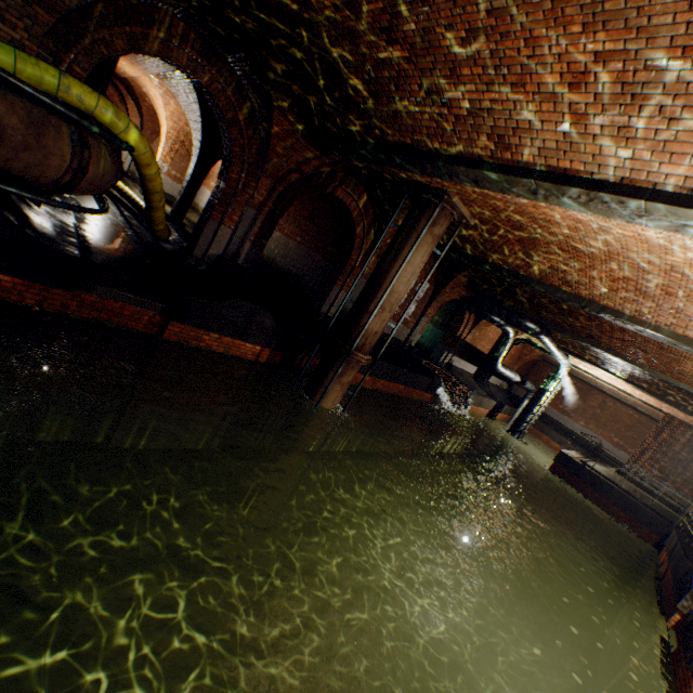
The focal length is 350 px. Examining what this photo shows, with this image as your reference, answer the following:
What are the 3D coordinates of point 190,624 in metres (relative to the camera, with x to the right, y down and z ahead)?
(-3.03, 5.37, 6.70)

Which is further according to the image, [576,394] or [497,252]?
[576,394]

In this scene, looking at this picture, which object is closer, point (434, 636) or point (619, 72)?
point (619, 72)

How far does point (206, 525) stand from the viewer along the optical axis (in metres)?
8.69

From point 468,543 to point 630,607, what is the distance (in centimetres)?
568

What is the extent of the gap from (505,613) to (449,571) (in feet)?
7.09

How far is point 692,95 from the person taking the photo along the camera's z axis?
277 cm

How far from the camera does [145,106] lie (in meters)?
18.1

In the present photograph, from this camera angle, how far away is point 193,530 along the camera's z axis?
840cm

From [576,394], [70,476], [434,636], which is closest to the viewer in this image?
[70,476]

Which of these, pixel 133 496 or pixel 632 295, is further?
pixel 133 496

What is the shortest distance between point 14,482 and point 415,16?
32.7ft

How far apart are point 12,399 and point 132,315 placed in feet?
8.38

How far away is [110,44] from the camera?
6602 mm

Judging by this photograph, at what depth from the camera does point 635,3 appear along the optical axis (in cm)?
250

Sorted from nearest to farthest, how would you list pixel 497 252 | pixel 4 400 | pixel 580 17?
pixel 580 17 → pixel 4 400 → pixel 497 252

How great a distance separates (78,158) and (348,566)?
11.2 meters

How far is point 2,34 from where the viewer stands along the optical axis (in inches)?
223

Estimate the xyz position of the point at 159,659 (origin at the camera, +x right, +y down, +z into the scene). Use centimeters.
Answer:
(-328, 551, 609)

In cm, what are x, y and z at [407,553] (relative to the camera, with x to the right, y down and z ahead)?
(222, 753, 1259)

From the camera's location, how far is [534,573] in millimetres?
15906

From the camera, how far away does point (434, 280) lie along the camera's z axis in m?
16.2

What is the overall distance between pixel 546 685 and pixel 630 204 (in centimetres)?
1264
